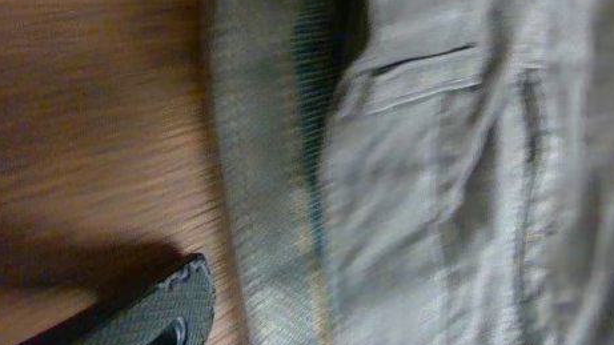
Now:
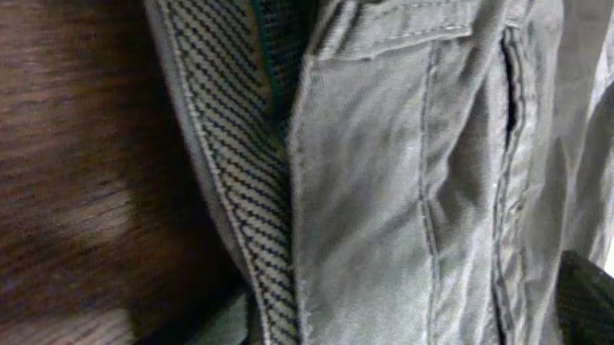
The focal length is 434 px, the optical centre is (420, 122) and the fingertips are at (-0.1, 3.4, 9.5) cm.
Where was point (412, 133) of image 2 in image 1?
[424, 167]
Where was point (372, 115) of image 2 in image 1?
[387, 153]
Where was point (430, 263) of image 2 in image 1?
[442, 274]
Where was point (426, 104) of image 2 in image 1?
[437, 143]
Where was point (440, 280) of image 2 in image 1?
[451, 290]
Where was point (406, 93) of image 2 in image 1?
[418, 135]
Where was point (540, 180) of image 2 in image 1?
[573, 207]
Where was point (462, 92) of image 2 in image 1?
[472, 131]
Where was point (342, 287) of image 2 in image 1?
[362, 287]
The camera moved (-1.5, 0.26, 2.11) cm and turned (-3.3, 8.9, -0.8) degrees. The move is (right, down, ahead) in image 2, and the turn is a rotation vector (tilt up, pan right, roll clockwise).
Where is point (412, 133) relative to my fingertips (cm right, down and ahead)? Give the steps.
Match in image 1: (424, 167)
Lens distortion: small
Without the rotation = (424, 167) rotated by (3.3, -8.9, 0.8) degrees = (356, 142)
Disparity in x = 356 − 412 = -56 px
Pixels from centre = 356 − 420 = -64 px
Depth = (focal length × move right − pixels from centre × move ahead) / disparity = (434 × (-1.5) − (-64) × 2.11) / (-56) = (-651 − (-135.04)) / (-56) = -515.96 / (-56) = 9.2 cm
Right of the camera = (x − centre x) × depth / focal length = (412 − 420) × 9.2 / 434 = -0.2 cm
Down from the camera = (y − centre y) × depth / focal length = (133 − 122) × 9.2 / 434 = 0.2 cm
From the fingertips = (right, down, depth) − fingertips = (-0.2, 0.2, 9.2) − (-0.1, 3.4, 9.5) = (-0.1, -3.2, -0.3) cm
Would closing now pinch that exact spot? no
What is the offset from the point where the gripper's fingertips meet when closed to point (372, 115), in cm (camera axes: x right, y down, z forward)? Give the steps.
Match in image 1: (387, 153)
Lens distortion: small
Without the rotation = (387, 153) rotated by (3.3, -8.9, 0.8) degrees = (318, 127)
Disparity in x = 318 − 372 = -54 px
Pixels from centre = 318 − 420 = -102 px
Depth = (focal length × move right − pixels from centre × move ahead) / disparity = (434 × (-1.5) − (-102) × 2.11) / (-54) = (-651 − (-215.22)) / (-54) = -435.78 / (-54) = 8.1 cm
Right of the camera = (x − centre x) × depth / focal length = (372 − 420) × 8.1 / 434 = -0.9 cm
Down from the camera = (y − centre y) × depth / focal length = (115 − 122) × 8.1 / 434 = -0.1 cm
From the fingertips = (right, down, depth) − fingertips = (-0.9, -0.1, 8.1) − (-0.1, 3.4, 9.5) = (-0.8, -3.5, -1.4) cm
Would closing now pinch that exact spot? no
